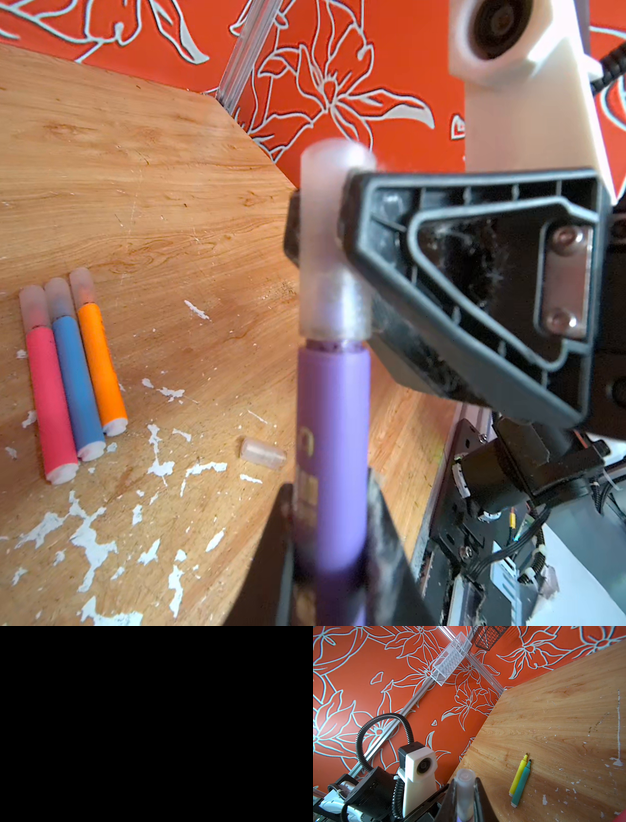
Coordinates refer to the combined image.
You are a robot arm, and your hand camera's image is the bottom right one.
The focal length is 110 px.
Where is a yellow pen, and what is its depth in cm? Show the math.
Position in the image: (518, 775)
Endpoints: (509, 795), (527, 754)
Size in the image = sqrt((527 - 509)^2 + (795 - 754)^2) = 45 px
Real size: about 12.0 cm
Distance = focal length * real size / size in the image = 110 * 12.0 / 45 = 29.3 cm
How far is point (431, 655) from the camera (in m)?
0.68
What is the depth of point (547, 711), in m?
0.38
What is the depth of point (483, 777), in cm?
42.8
